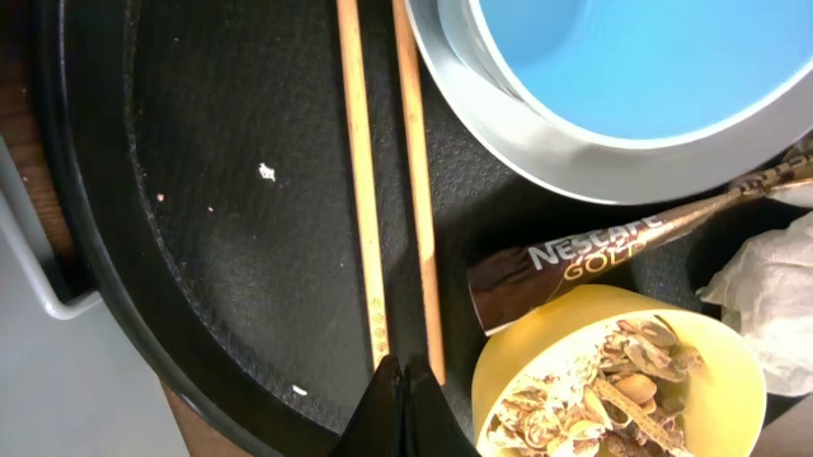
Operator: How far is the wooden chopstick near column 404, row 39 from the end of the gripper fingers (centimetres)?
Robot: About 11.2 centimetres straight-line.
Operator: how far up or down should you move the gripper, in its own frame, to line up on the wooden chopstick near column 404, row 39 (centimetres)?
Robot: It's 6.8 centimetres up.
